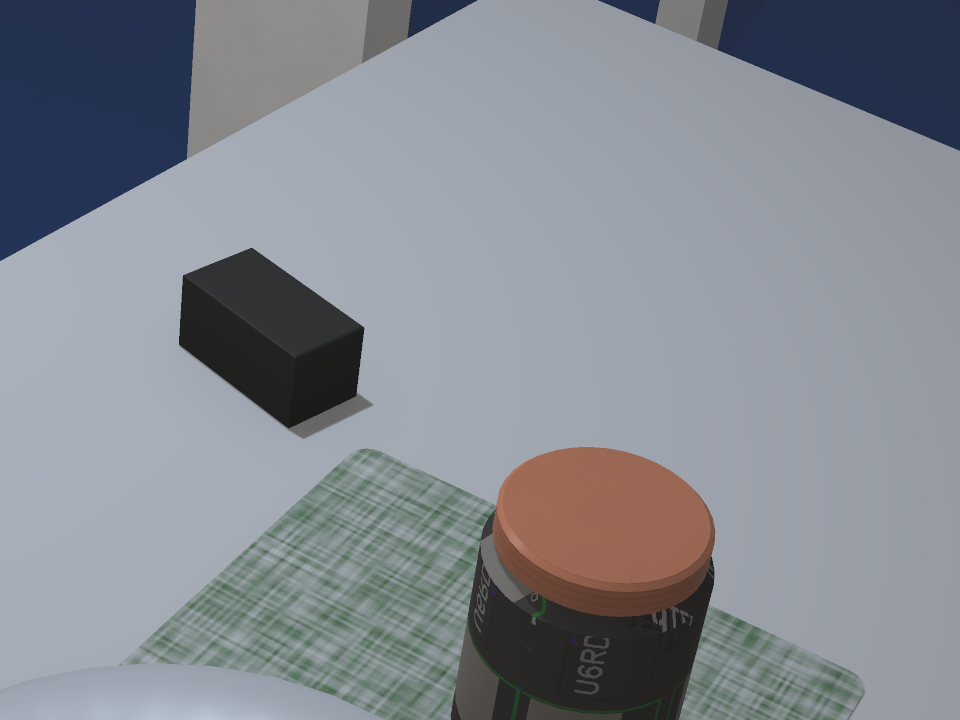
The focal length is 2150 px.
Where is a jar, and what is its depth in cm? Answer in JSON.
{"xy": [587, 592], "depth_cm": 70.8}
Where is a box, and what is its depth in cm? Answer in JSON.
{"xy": [270, 336], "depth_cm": 91.7}
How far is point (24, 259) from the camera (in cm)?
100.9
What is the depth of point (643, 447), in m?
0.953
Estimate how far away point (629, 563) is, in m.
0.716
